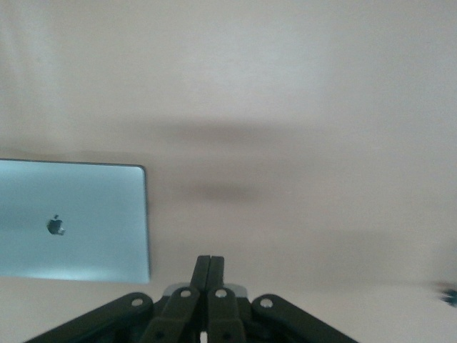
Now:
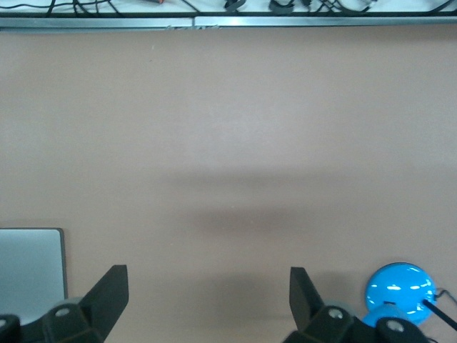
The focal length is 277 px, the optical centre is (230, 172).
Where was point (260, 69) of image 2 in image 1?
out of view
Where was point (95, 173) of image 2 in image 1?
[192, 91]
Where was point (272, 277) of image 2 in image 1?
[406, 237]
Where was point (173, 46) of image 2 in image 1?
out of view
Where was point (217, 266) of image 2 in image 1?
[341, 221]
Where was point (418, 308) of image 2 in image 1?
out of view
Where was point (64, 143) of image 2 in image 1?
[150, 44]
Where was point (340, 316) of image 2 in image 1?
on the gripper
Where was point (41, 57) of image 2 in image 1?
out of view
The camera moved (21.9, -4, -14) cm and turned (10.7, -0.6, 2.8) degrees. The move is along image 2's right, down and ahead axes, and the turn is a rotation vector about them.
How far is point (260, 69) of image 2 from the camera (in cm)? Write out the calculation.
Match in image 1: out of view, so can't triangulate
Depth by eye ≈ 53.3 cm
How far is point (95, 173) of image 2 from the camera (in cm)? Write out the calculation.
Match in image 1: (192, 91)
Lens distortion: small
Corrected for the turn = (192, 91) rotated by (-10.7, 0.6, -2.8) degrees = (194, 147)
Parallax in x = 194 - 95 = 99 px
Pixels from centre = 194 - 230 = -36 px
Depth = (focal length × move right - pixels from centre × move ahead) / parallax = (277 × 21.9 - (-36) × (-14)) / 99 = (6066.3 - 504) / 99 = 5562.3 / 99 = 56.2 cm
